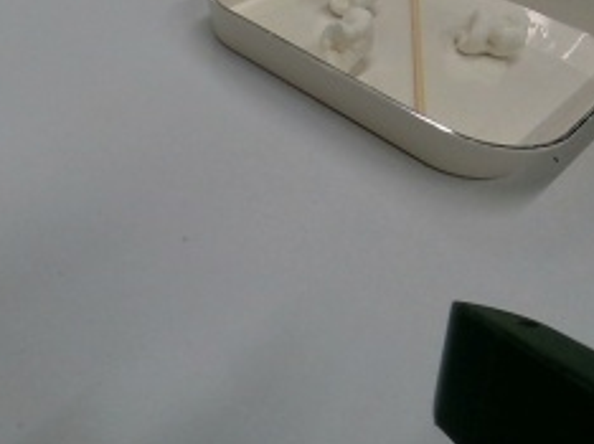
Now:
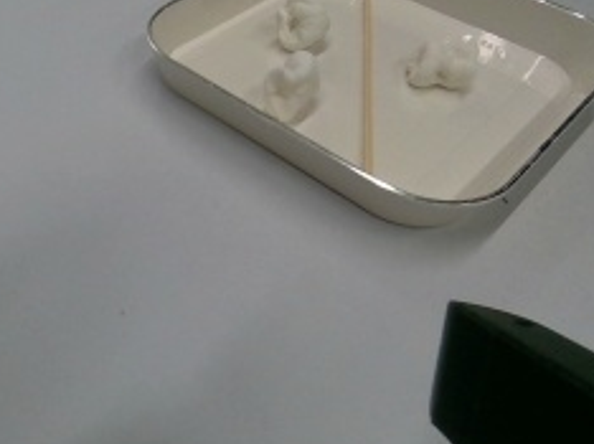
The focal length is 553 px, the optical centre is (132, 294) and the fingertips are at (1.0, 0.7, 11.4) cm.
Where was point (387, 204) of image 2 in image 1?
[445, 150]
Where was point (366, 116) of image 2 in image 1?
[417, 77]
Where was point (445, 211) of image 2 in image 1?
[504, 158]
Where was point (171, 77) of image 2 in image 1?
[226, 32]
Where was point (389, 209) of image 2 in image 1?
[447, 157]
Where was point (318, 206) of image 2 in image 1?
[374, 154]
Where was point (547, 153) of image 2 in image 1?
out of view
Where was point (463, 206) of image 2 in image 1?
[522, 153]
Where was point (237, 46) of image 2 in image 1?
[290, 8]
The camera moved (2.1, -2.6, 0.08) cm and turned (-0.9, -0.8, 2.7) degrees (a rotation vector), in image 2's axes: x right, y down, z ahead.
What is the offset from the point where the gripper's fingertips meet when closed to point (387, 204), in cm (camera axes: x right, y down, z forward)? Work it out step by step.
In image 1: (445, 150)
Lens distortion: small
With the camera's turn undone = (445, 150) rotated by (0.9, 0.8, -2.7) degrees = (449, 125)
Parallax in y = 125 − 204 = -79 px
Pixels from centre = 125 − 294 = -169 px
Depth = (focal length × move down − pixels from centre × move ahead) ÷ parallax = (553 × (-2.6) − (-169) × 0.08) ÷ (-79) = (-1437.8 − (-13.52)) ÷ (-79) = -1424.28 ÷ (-79) = 18.0 cm
Right of the camera = (x − centre x) × depth ÷ focal length = (387 − 132) × 18.0 ÷ 553 = 8.3 cm
Down from the camera = (y − centre y) × depth ÷ focal length = (204 − 294) × 18.0 ÷ 553 = -2.9 cm
Offset = (right, down, depth) − fingertips = (8.3, -2.9, 18.0) − (1.0, 0.7, 11.4) = (7.3, -3.6, 6.6) cm
Between the fingers? no
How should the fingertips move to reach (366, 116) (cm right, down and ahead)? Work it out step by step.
In image 1: (417, 77)
Lens distortion: small
With the camera's turn undone = (417, 77) rotated by (0.9, 0.8, -2.7) degrees = (418, 52)
Parallax in y = 52 − 116 = -64 px
Pixels from centre = 52 − 294 = -242 px
Depth = (focal length × move down − pixels from centre × move ahead) ÷ parallax = (553 × (-2.6) − (-242) × 0.08) ÷ (-64) = (-1437.8 − (-19.36)) ÷ (-64) = -1418.44 ÷ (-64) = 22.2 cm
Right of the camera = (x − centre x) × depth ÷ focal length = (366 − 132) × 22.2 ÷ 553 = 9.4 cm
Down from the camera = (y − centre y) × depth ÷ focal length = (116 − 294) × 22.2 ÷ 553 = -7.1 cm
Offset = (right, down, depth) − fingertips = (9.4, -7.1, 22.2) − (1.0, 0.7, 11.4) = (8.4, -7.8, 10.8) cm
Between the fingers? no
